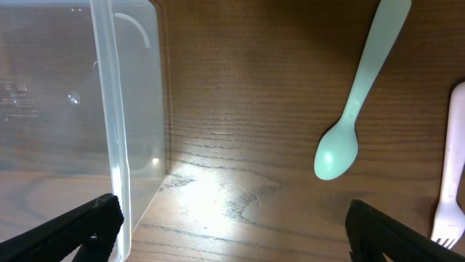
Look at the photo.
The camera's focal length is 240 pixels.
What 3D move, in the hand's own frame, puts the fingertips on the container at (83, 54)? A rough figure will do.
Move the gripper 13 centimetres left, 5 centimetres up and 14 centimetres forward.
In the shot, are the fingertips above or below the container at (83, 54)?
The fingertips appear below the container at (83, 54) in the shot.
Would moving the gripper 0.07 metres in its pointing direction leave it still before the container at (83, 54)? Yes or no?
Yes
